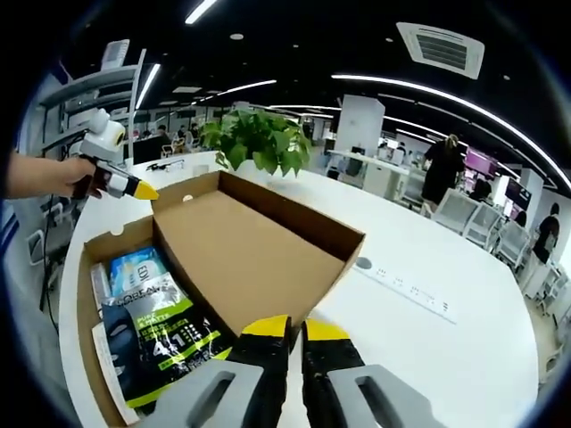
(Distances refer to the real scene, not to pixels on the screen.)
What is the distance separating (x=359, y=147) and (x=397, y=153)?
1.114 metres

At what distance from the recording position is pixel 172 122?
4503 mm

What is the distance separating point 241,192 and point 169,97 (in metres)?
6.878

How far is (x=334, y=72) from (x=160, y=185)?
4361 millimetres

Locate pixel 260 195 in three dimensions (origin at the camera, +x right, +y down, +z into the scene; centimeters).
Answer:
(-4.8, -4.8, 26.6)

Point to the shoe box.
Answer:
[86,267]

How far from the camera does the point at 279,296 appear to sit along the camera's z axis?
161 mm

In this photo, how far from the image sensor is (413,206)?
2485mm

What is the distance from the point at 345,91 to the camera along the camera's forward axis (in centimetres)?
428.1

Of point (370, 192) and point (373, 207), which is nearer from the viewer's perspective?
point (373, 207)

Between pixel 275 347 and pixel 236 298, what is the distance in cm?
9.3

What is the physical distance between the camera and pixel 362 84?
3573 millimetres

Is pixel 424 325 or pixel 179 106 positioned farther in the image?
pixel 179 106

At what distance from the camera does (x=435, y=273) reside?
368 mm

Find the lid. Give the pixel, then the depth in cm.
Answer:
[245,254], 20.1 cm

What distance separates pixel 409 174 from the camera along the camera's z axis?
2.384m

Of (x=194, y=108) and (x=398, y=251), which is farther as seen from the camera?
(x=194, y=108)

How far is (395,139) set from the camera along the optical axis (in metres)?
5.276

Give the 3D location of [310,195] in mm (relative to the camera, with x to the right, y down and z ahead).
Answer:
(64, -127, 711)
